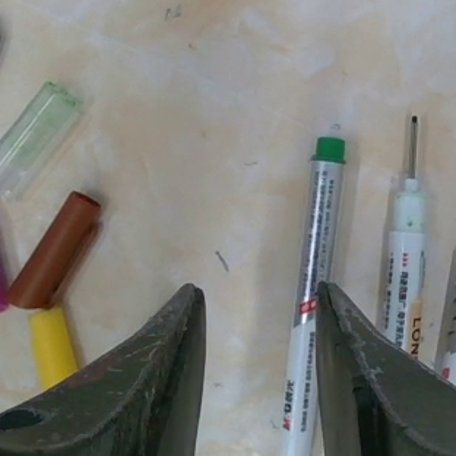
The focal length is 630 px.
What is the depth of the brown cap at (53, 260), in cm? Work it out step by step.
Physical size ≈ 4.1 cm
Opposite edges: (24, 307), (93, 200)
Size in pixels = √((93 - 24)² + (307 - 200)²) = 127 px
Depth = focal length · physical size / size in pixels = 630 · 4.1 / 127 = 20.3 cm
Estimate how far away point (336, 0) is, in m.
0.201
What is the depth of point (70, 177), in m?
0.212
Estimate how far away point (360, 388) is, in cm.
8.7
